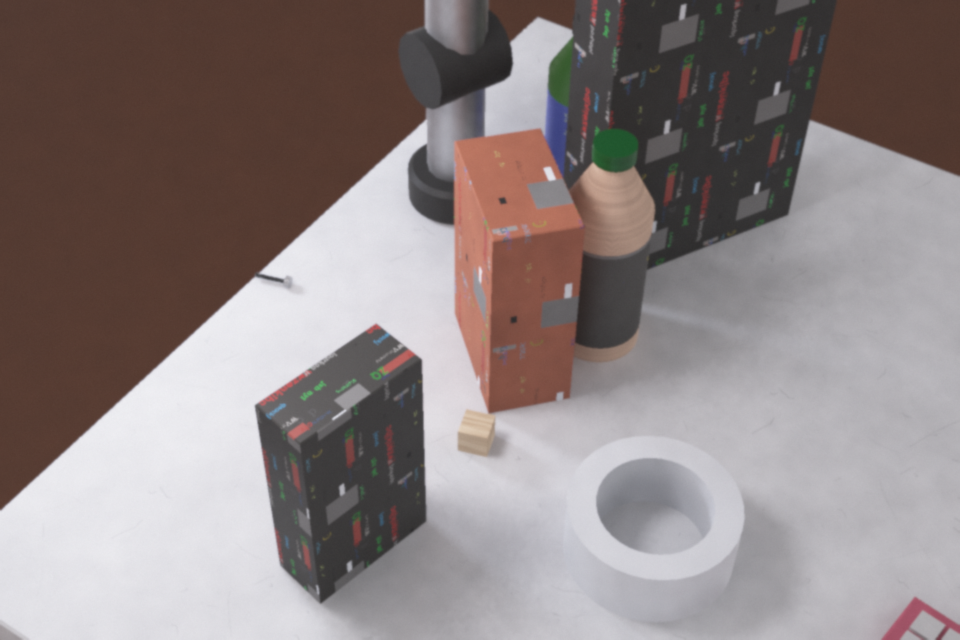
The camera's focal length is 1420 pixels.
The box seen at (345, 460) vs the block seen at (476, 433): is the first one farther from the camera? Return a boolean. False
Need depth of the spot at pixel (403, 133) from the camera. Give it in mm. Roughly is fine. 2626
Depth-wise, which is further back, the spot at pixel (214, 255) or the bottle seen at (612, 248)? spot at pixel (214, 255)
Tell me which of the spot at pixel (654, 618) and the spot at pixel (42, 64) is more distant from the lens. spot at pixel (42, 64)
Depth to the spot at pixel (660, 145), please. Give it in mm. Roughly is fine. 1027
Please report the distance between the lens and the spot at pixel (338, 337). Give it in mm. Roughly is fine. 1068
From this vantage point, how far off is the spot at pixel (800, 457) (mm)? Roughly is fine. 994
